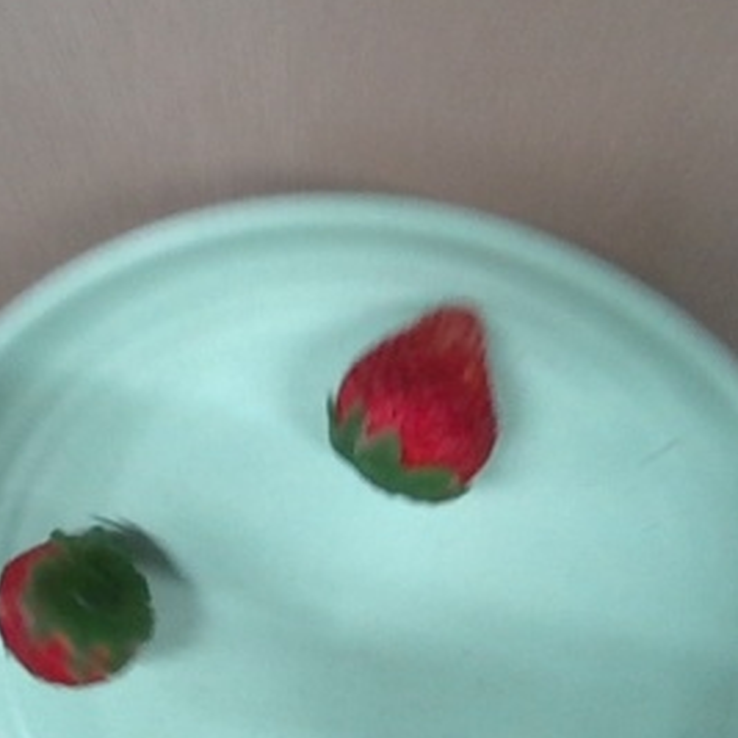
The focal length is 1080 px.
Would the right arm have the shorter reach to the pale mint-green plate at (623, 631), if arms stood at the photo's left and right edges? yes
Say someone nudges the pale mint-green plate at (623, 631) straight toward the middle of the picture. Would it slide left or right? left
